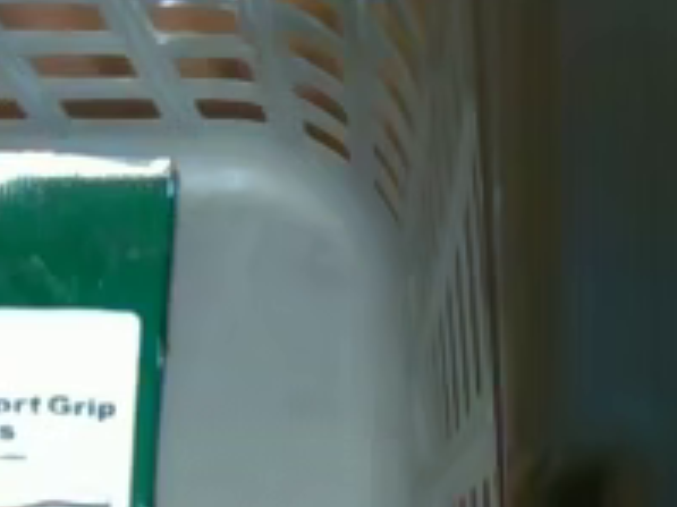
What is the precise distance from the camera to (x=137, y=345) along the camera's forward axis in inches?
12.96

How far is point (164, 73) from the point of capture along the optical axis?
1.003 feet

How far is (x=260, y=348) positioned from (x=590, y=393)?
26.2 centimetres

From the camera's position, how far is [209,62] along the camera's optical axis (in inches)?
11.69

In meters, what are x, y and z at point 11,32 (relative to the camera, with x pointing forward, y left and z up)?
(0.292, 0.073, 0.051)

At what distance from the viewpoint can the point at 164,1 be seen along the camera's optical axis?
10.76 inches

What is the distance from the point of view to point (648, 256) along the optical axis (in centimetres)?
7.0

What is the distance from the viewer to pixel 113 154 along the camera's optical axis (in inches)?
13.47

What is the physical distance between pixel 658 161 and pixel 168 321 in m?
0.27

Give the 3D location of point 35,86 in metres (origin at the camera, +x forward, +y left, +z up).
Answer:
(0.317, 0.074, 0.042)

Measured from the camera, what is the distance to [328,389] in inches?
12.67

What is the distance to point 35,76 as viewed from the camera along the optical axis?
313mm

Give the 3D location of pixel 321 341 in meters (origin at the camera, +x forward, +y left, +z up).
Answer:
(0.326, 0.003, -0.026)

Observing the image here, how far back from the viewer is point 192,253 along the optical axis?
1.103ft
